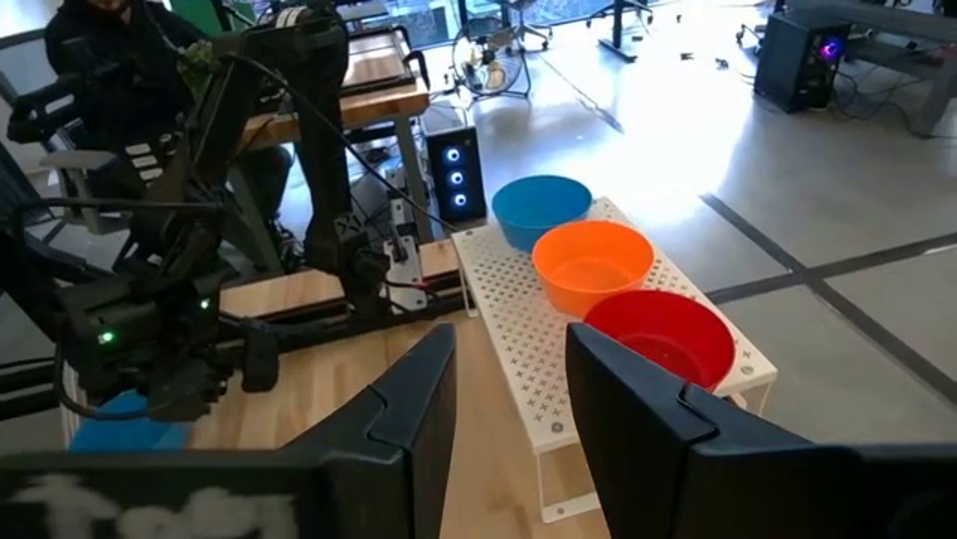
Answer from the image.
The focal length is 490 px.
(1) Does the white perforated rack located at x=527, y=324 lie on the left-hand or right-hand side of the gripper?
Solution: Right, I think.
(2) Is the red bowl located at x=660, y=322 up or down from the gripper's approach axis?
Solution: For pointing at the red bowl located at x=660, y=322, the required vertical shift in the gripper frame is down.
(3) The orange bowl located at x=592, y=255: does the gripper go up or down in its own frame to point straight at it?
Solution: For pointing at the orange bowl located at x=592, y=255, the required vertical shift in gripper coordinates is down.
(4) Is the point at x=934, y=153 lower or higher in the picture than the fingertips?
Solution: The point at x=934, y=153 is higher in the picture.
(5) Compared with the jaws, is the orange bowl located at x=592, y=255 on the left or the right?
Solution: Should be right.
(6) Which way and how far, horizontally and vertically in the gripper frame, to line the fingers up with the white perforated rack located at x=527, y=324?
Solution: The gripper should go 39 millimetres right and 169 millimetres down.
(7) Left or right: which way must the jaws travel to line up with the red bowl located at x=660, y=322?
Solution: Should be right.
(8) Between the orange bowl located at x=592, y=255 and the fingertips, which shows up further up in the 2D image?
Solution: The orange bowl located at x=592, y=255 is further up in the 2D image.
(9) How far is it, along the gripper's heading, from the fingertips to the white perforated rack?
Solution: 338 millimetres ahead.
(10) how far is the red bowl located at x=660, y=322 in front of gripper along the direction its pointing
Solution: Approx. 293 millimetres.
